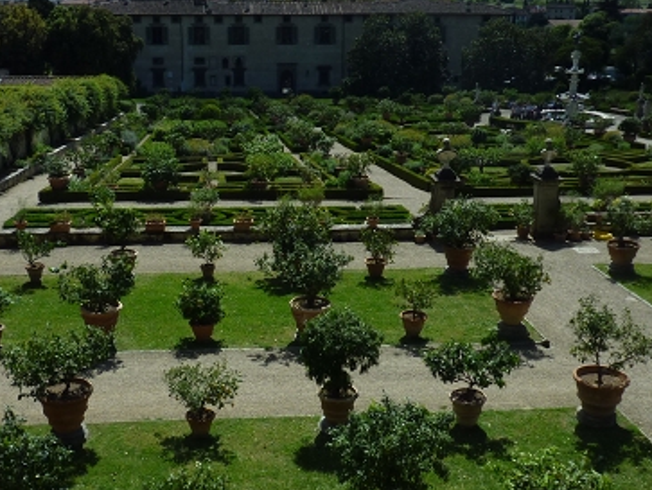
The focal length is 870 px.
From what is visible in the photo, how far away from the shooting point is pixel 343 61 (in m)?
70.0

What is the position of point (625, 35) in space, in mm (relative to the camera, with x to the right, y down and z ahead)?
(26845, -18881, 78439)

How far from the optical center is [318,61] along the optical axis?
230 feet

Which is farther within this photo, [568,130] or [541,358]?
[568,130]

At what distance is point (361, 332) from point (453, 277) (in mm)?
9460

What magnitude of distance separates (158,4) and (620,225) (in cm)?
5661

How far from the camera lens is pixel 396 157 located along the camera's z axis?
123 ft

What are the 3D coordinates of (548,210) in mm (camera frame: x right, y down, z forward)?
(6213, -974, 24662)

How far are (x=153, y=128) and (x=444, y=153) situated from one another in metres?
25.3

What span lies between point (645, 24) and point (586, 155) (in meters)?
41.0

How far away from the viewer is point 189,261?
22245 millimetres

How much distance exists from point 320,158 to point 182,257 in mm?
14074

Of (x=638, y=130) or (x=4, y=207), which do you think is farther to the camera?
(x=638, y=130)

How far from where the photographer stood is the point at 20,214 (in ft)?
84.3

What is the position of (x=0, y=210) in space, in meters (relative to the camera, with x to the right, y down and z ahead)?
(-10.96, -1.15, 28.83)

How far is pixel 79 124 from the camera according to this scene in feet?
147

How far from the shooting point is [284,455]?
12.6 meters

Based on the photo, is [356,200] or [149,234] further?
[356,200]

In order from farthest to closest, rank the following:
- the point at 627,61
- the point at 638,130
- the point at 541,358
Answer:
the point at 627,61
the point at 638,130
the point at 541,358

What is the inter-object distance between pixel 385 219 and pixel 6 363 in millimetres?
15933

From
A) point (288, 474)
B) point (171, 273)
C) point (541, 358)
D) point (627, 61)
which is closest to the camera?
point (288, 474)

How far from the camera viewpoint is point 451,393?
46.7 ft

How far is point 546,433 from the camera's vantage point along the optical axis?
1359cm
